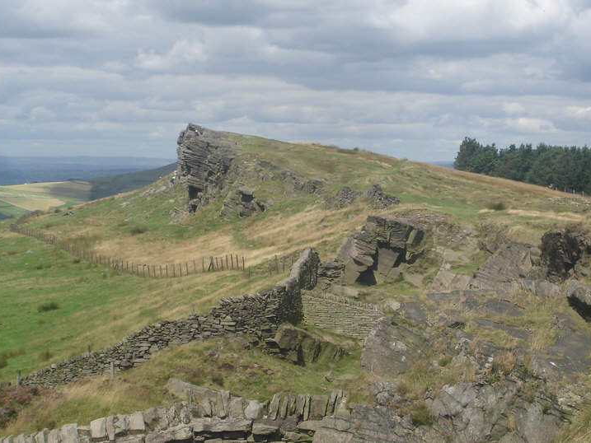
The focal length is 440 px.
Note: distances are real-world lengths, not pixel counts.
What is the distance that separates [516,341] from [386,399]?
171 inches

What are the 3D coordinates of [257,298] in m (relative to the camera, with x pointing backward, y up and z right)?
(-19.13, -3.33, -1.64)

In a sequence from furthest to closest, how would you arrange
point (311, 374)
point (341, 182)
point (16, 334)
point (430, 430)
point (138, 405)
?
point (341, 182)
point (16, 334)
point (311, 374)
point (138, 405)
point (430, 430)

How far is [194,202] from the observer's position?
74867 millimetres

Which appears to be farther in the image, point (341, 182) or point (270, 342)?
point (341, 182)

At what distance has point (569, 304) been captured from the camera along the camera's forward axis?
14191mm

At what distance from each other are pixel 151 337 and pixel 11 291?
27.2 metres

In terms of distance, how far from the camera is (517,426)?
9203 millimetres

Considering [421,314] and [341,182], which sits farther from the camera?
[341,182]

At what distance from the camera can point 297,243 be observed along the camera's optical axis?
40.6 meters

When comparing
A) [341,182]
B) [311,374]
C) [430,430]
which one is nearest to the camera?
[430,430]

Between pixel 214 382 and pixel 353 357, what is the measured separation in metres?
6.55

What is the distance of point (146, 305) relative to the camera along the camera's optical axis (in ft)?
101

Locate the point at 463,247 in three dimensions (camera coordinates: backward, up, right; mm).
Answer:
(-31160, -1837, 11899)

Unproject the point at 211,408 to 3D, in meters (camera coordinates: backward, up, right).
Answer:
(-11.19, -4.74, -2.12)

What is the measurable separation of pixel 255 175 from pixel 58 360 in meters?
50.4

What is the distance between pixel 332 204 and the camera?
172 ft

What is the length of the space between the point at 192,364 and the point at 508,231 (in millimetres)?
23432

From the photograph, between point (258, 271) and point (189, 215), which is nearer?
point (258, 271)

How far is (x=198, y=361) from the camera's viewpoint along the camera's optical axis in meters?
17.1

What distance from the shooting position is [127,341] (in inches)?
739

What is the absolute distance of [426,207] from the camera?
39786 millimetres

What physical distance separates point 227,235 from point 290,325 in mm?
38304
